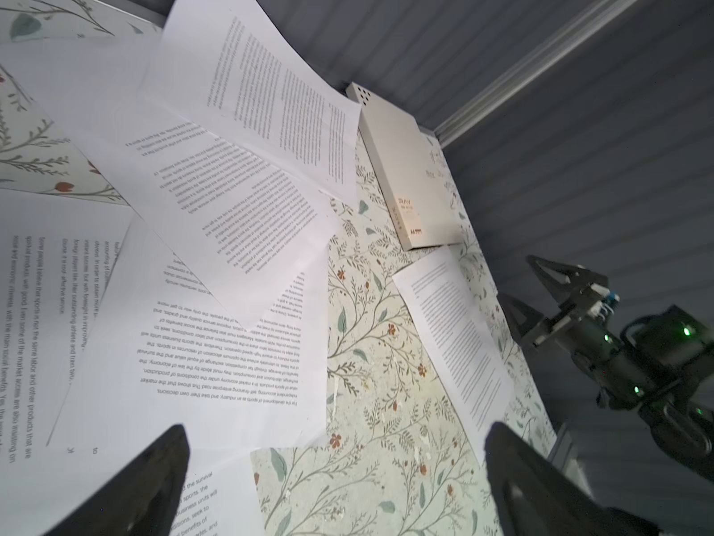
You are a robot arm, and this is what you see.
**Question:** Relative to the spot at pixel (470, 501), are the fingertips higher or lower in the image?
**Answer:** In the image, the fingertips appear higher than the spot at pixel (470, 501).

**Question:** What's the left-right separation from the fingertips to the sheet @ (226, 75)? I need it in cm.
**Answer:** Maybe 13.5 centimeters to the left.

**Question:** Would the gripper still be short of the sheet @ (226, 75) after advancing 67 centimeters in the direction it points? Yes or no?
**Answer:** No

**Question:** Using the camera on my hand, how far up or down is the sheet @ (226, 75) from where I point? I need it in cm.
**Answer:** 12.2 centimeters up relative to the gripper axis.

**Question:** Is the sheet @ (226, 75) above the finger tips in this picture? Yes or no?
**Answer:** Yes.

